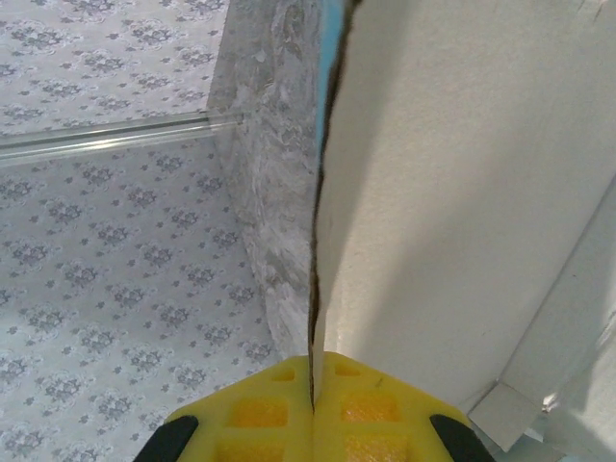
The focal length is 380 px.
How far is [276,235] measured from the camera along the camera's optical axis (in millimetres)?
545

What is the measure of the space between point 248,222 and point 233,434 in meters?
0.618

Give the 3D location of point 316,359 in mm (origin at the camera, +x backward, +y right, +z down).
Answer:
(-79, 1, 27)

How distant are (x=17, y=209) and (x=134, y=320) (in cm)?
27.4

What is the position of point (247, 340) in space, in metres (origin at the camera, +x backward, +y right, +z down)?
(-0.730, -0.120, 0.212)

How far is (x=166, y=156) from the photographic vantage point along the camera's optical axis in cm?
74.3

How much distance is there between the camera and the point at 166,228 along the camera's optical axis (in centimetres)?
71.8

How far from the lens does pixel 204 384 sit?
2.257 feet

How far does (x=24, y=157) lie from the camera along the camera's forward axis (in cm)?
64.6

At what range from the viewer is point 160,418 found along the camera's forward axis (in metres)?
0.652

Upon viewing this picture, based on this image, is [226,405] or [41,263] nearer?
[226,405]

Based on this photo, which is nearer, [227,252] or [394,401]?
[394,401]

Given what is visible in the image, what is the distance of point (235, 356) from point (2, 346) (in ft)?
1.226

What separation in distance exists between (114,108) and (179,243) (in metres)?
0.263

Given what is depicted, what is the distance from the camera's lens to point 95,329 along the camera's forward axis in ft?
2.113

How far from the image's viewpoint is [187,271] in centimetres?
71.5

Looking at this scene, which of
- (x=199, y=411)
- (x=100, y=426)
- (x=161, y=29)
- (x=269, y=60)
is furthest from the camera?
(x=100, y=426)

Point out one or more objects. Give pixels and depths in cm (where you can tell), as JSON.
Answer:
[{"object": "marbled bench", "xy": [265, 192], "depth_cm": 54.3}, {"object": "metal rail", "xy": [106, 137], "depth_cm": 69.1}, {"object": "paper box", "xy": [462, 173]}, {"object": "patterned wall", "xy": [115, 308], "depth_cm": 66.1}]
